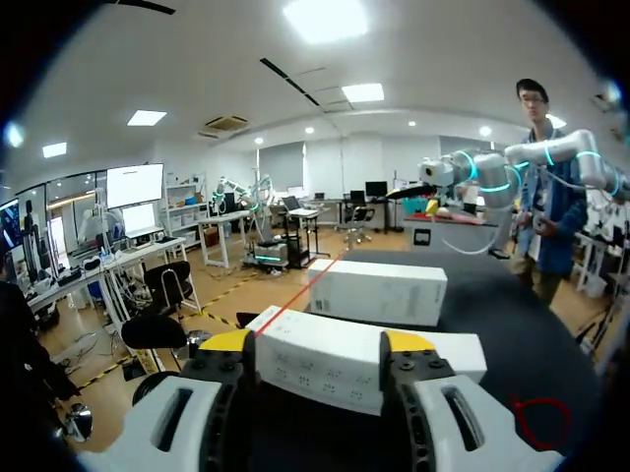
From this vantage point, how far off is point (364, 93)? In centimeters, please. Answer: 262.0 centimeters
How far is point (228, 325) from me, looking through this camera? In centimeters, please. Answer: 156.0 centimeters
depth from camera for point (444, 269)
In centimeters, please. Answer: 62.8 centimeters
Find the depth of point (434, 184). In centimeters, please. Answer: 49.8 centimeters
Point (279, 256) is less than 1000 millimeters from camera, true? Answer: no
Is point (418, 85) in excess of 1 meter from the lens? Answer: yes
